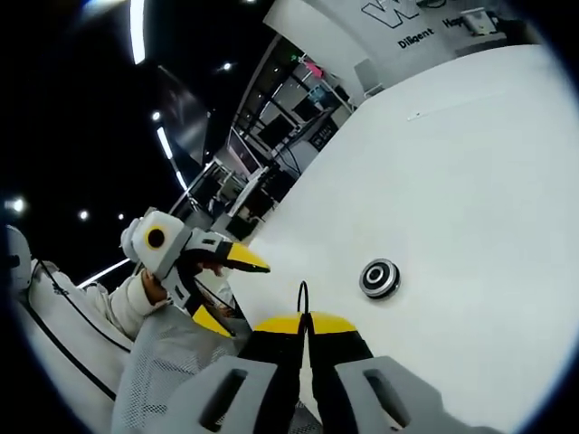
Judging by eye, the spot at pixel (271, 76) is 321.9 cm from the camera.
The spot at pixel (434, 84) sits 38.2 cm from the camera.
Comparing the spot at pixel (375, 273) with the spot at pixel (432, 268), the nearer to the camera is the spot at pixel (432, 268).
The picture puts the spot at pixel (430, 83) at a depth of 41.4 cm.
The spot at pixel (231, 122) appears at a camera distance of 451.6 cm.
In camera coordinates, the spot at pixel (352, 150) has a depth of 52.1 cm.
